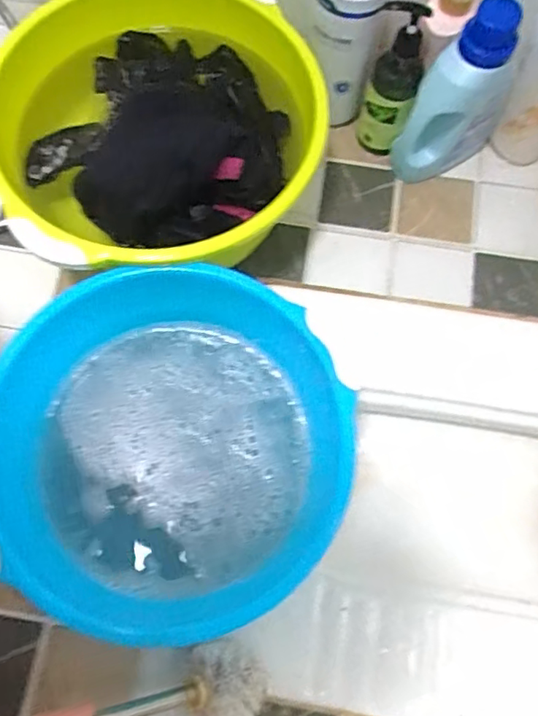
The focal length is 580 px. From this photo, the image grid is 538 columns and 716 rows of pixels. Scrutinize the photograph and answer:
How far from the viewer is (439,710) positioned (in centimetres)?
56.9

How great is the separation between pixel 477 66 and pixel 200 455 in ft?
1.619

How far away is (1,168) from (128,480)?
341 millimetres

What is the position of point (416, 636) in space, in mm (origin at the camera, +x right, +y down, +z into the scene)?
(149, 282, 591)

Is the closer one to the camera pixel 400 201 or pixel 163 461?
pixel 163 461

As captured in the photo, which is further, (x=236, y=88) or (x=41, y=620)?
(x=236, y=88)

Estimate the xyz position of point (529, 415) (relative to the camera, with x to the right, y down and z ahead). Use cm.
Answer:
(30.7, 6.7, 69.0)

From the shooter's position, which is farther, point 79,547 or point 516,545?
point 516,545

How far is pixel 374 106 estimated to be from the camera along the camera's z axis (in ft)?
2.287

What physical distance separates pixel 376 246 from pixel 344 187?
0.315ft

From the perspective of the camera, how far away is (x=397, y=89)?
0.664m

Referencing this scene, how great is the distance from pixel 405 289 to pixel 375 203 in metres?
0.127

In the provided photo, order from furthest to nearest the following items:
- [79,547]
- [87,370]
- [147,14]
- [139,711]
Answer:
[147,14]
[87,370]
[79,547]
[139,711]

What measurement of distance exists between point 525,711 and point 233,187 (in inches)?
23.31

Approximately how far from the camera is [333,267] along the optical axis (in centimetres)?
71.8

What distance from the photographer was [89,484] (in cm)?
57.3

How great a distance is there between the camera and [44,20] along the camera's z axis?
0.648 meters

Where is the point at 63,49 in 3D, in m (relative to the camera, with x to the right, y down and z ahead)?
(-0.243, -0.366, 0.679)

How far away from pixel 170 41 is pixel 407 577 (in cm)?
69.0

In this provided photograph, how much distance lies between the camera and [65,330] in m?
0.576

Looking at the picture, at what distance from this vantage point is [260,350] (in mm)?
641

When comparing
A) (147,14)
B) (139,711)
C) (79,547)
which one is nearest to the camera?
(139,711)

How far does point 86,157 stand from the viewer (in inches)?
25.46
